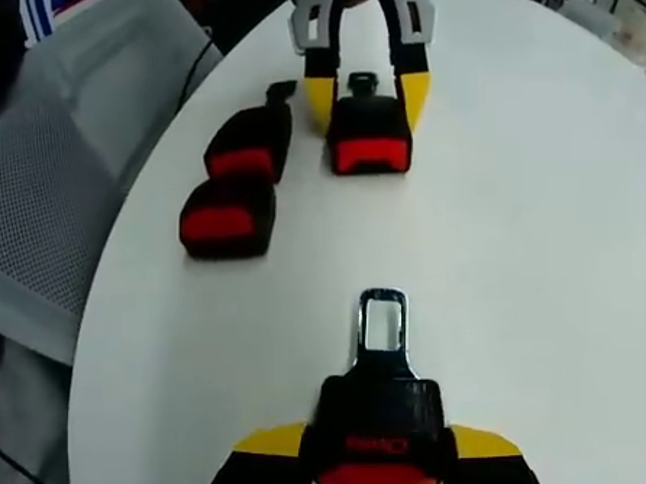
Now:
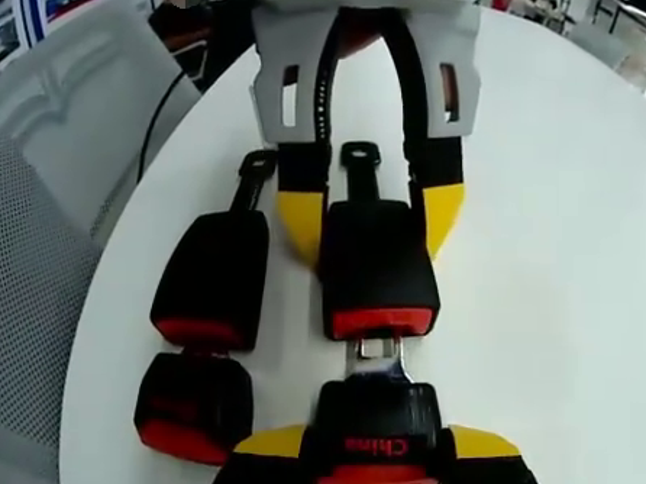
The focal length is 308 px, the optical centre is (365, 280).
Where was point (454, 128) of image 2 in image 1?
[418, 37]
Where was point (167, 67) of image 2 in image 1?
[198, 34]
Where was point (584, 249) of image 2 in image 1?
[548, 148]
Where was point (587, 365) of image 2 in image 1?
[553, 220]
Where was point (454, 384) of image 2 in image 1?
[432, 211]
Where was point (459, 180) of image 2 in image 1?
[425, 70]
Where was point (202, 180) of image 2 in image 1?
[235, 102]
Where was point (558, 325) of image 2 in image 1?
[523, 188]
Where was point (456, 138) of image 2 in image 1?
[421, 44]
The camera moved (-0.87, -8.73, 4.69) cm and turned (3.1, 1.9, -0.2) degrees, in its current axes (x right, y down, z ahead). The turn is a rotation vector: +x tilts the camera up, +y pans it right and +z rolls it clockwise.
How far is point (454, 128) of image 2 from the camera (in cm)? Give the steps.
Match in image 1: (418, 37)
Lens distortion: too large to triangulate
Depth: about 12.7 cm
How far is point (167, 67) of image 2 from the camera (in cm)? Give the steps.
Match in image 1: (198, 34)
Lens distortion: too large to triangulate
Depth: about 24.5 cm
